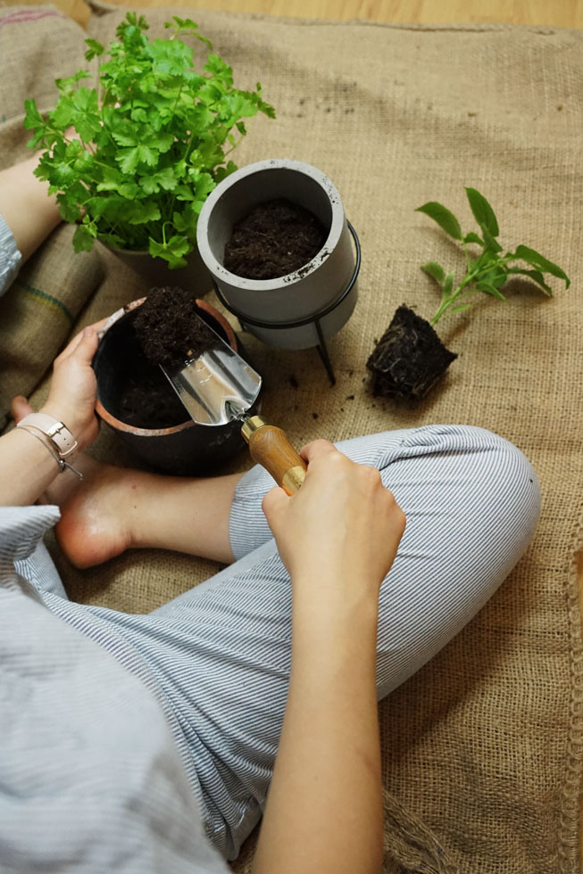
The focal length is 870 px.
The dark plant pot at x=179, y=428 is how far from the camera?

78.7 cm

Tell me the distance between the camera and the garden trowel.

78.2 cm

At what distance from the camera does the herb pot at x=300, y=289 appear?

75.7 cm

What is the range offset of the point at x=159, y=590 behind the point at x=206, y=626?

17.5 cm

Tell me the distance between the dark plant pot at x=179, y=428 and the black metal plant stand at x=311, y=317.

15.7 cm

